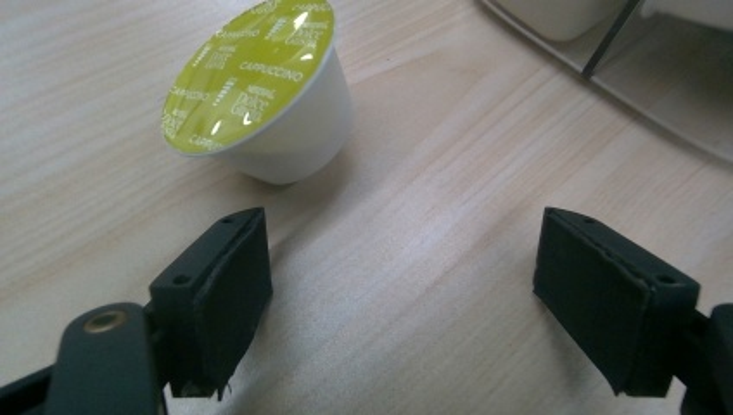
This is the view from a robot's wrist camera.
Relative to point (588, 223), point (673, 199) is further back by 40mm.
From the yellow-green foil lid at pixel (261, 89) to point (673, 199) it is 131mm.
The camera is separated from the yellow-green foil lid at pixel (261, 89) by 89mm.
